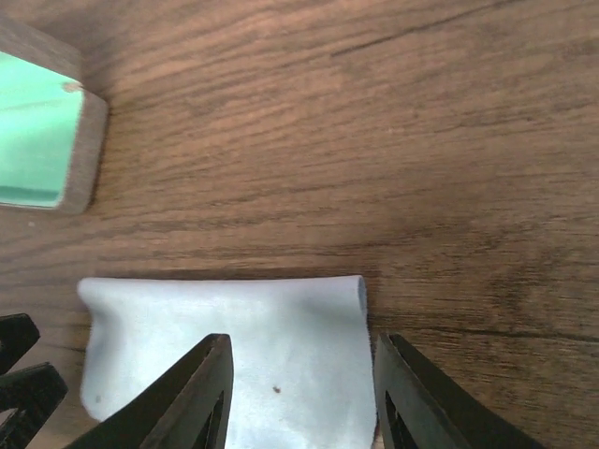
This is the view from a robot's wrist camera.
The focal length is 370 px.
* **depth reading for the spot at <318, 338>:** 127 mm.
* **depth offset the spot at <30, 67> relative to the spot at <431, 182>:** 72 mm.
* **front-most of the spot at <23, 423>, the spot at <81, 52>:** The spot at <23, 423>.
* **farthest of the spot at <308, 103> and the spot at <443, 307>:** The spot at <308, 103>.
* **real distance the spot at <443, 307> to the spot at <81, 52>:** 249 mm.
